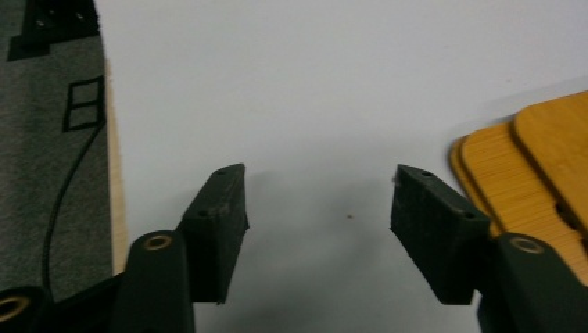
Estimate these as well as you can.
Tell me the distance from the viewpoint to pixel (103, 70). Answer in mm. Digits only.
1063
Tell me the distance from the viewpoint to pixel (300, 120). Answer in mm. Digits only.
143
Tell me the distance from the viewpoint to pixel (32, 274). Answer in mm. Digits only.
755
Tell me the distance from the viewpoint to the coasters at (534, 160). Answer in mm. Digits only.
121
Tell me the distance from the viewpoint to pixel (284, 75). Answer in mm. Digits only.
155
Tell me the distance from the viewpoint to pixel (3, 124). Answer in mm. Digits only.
964
